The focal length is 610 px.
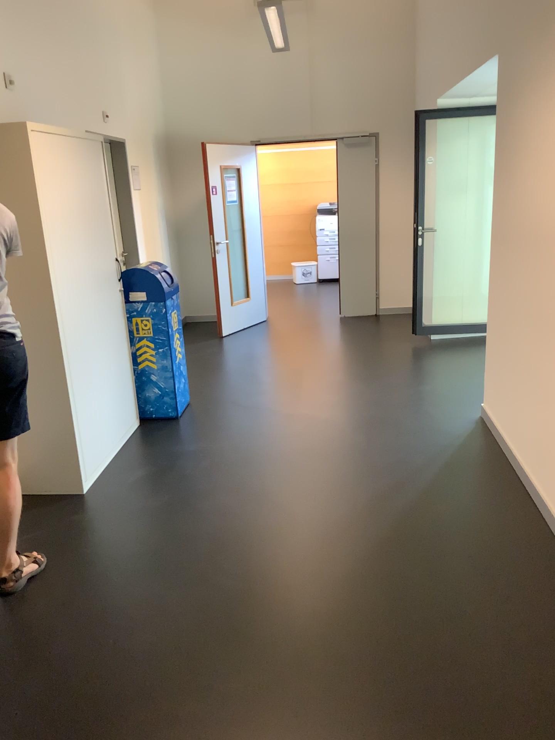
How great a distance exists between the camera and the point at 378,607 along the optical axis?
7.60 ft

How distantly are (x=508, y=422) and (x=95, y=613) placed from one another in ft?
7.70

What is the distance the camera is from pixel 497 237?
3.36 m

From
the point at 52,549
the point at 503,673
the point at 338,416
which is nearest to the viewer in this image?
the point at 503,673

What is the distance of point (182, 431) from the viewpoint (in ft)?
13.6

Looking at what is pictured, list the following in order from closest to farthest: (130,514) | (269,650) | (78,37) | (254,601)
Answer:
1. (269,650)
2. (254,601)
3. (130,514)
4. (78,37)

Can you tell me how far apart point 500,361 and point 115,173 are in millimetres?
2613

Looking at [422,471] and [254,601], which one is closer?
[254,601]

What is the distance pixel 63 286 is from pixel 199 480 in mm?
1264

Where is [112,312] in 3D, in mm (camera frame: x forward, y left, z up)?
(3938, 1063, 356)

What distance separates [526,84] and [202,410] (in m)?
2.86

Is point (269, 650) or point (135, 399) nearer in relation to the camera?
point (269, 650)

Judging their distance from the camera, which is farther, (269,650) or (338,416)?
(338,416)

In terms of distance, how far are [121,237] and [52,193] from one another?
976 mm

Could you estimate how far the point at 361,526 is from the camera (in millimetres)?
2859

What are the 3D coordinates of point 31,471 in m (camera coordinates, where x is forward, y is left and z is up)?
(3.22, 1.29, -0.54)

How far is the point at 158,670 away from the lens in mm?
2072

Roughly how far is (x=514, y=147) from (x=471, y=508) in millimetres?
1809

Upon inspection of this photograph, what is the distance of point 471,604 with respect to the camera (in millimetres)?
2305

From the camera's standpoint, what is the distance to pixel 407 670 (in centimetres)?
201

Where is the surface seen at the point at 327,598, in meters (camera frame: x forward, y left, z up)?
(2.38, -0.19, -0.89)

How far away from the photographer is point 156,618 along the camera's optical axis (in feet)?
7.63

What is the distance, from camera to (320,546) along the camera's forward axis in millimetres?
2721
